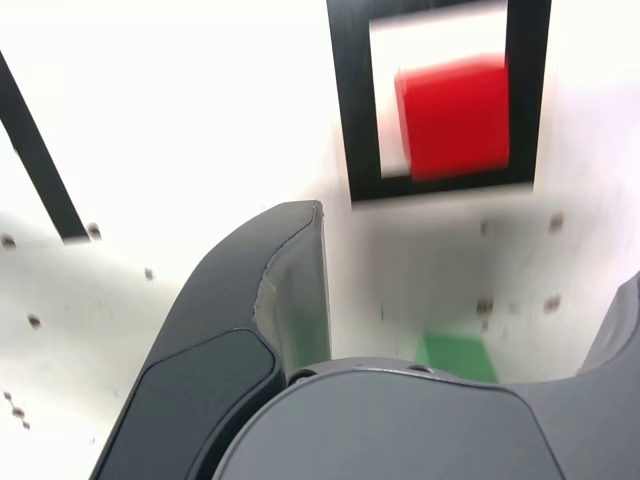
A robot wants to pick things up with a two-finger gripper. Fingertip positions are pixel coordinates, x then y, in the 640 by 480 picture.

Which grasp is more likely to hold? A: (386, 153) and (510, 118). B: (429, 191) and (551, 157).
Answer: A

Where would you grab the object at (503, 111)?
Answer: [[376, 124], [514, 97]]

